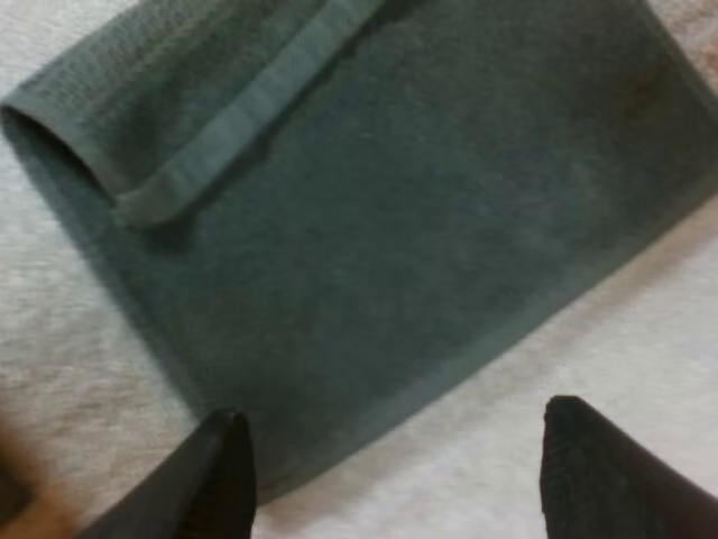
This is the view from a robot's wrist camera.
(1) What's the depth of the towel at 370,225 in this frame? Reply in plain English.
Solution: The range from the camera to the towel at 370,225 is 0.300m.
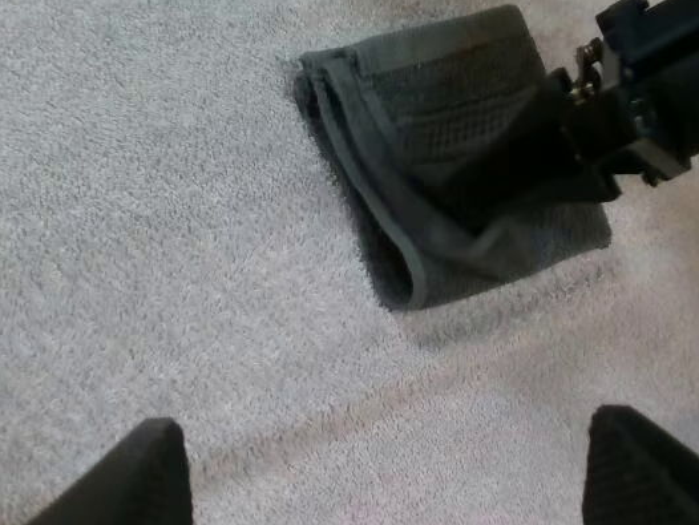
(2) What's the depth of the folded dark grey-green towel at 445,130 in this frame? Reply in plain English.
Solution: The range from the camera to the folded dark grey-green towel at 445,130 is 0.399m.
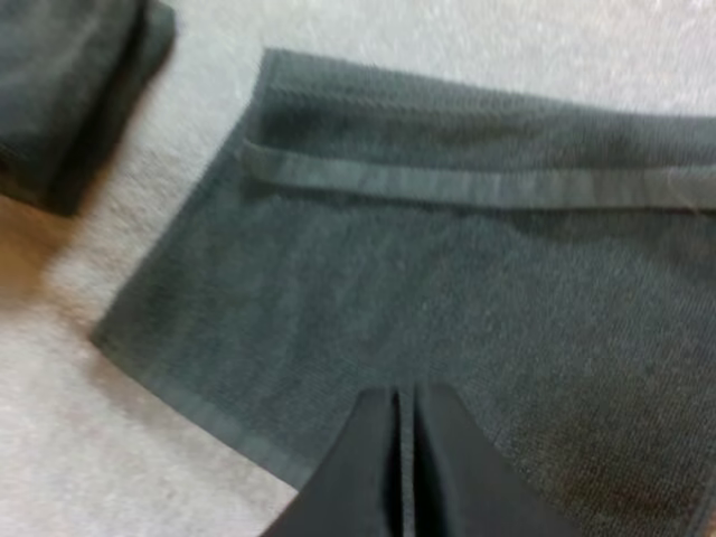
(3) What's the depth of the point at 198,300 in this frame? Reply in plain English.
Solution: The range from the camera to the point at 198,300 is 0.355m.
